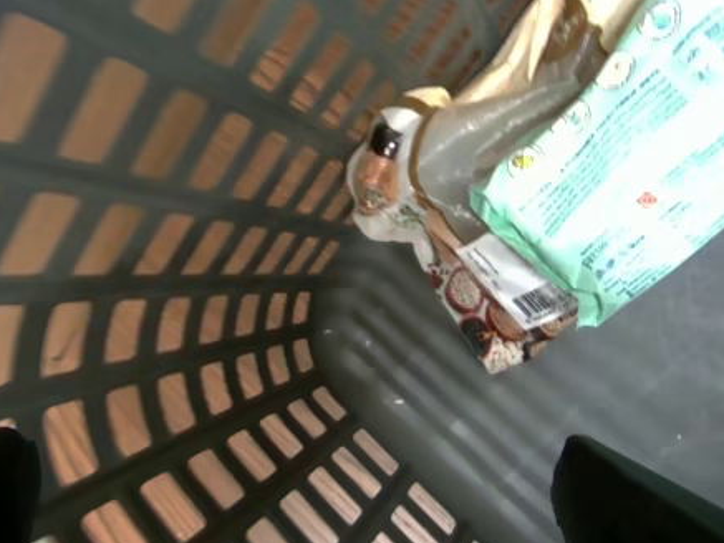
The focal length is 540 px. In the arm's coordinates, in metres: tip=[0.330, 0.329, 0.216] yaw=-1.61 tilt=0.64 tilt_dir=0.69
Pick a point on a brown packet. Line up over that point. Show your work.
Brown packet: pixel (492, 300)
Spot straight below the gripper: (457, 340)
Error right in the image: about 0.019 m
Error up in the image: about 0.022 m
Image right, in the arm's axes = (cos(yaw), sin(yaw)) = (cos(-1.61), sin(-1.61)) = (-0.039, -0.999)
Image up, in the arm's axes = (-sin(yaw), cos(yaw)) = (0.999, -0.039)
Move = error right * image right + error up * image up = 0.019 * (-0.039, -0.999) + 0.022 * (0.999, -0.039) = (0.021, -0.020) m
Target = tip + move = (0.330, 0.329) + (0.021, -0.020) = (0.351, 0.309) m
Distance to move = sqrt(0.021^2 + (-0.020)^2) = 0.029 m
Lined up to begin with (within 0.02 m)? 0.029 >= 0.02, so no
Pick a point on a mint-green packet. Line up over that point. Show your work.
Mint-green packet: pixel (650, 118)
Spot straight below the gripper: (457, 340)
Error right in the image: about 0.073 m
Error up in the image: about 0.087 m
Image right, in the arm's axes = (cos(yaw), sin(yaw)) = (cos(-1.61), sin(-1.61)) = (-0.039, -0.999)
Image up, in the arm's axes = (-sin(yaw), cos(yaw)) = (0.999, -0.039)
Move = error right * image right + error up * image up = 0.073 * (-0.039, -0.999) + 0.087 * (0.999, -0.039) = (0.084, -0.076) m
Target = tip + move = (0.330, 0.329) + (0.084, -0.076) = (0.414, 0.253) m
Distance to move = sqrt(0.084^2 + (-0.076)^2) = 0.113 m
Lined up to begin with (within 0.02 m)? 0.113 >= 0.02, so no
